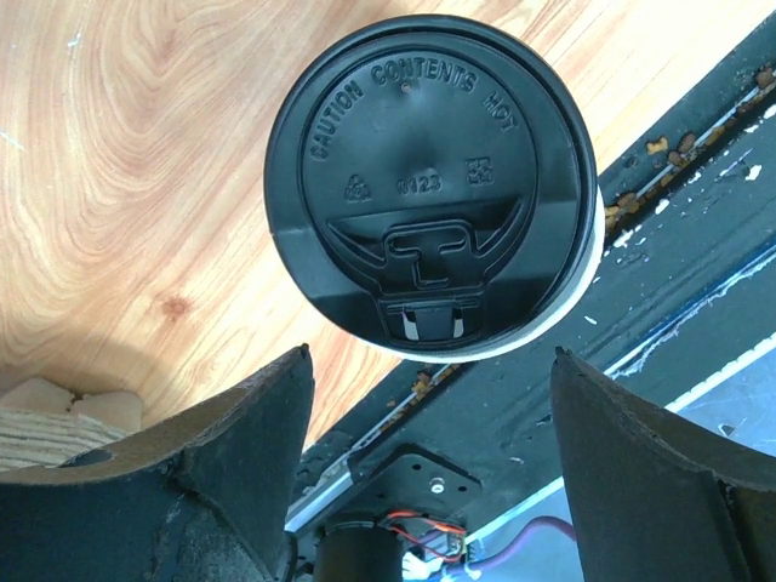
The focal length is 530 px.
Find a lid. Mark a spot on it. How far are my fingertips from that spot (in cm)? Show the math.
Where the fingertips would meet: at (431, 357), depth ~ 14.9 cm
Lid: at (432, 187), depth ~ 13.1 cm
Forward = object depth - fingertip depth = 13.1 - 14.9 = -1.8 cm
Right of the fingertips ~ 0.0 cm
Down from the fingertips ~ -4.5 cm
Distance = sqrt(forward**2 + right**2 + down**2) = sqrt((-1.8)**2 + 0.0**2 + (-4.5)**2) = 4.8 cm
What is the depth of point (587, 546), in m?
0.112
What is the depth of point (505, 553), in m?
0.416
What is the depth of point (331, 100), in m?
0.126
